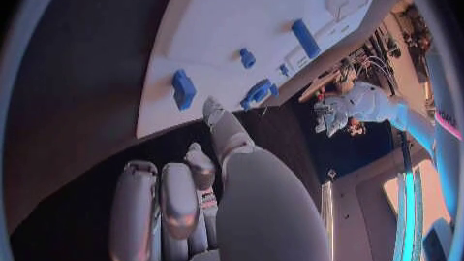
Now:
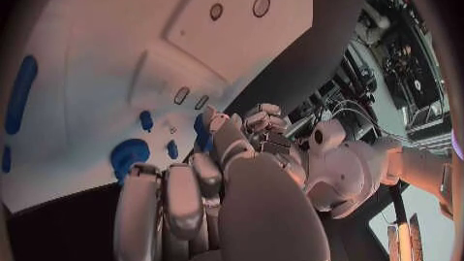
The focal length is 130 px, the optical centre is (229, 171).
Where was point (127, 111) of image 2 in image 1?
[280, 62]
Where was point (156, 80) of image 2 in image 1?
[301, 52]
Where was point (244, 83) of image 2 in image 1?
[318, 56]
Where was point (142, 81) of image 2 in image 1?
[298, 52]
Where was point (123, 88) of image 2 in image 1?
[289, 51]
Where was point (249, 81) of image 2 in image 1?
[320, 54]
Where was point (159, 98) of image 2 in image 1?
[295, 60]
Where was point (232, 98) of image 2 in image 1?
[309, 63]
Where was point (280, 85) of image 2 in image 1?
[330, 55]
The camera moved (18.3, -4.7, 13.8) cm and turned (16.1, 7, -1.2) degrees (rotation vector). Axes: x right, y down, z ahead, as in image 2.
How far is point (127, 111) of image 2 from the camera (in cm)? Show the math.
Match in image 1: (280, 62)
Lens distortion: too large to triangulate
Estimated depth ≈ 11.1 cm
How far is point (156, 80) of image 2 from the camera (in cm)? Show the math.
Match in image 1: (301, 52)
Lens distortion: too large to triangulate
Estimated depth ≈ 10.1 cm
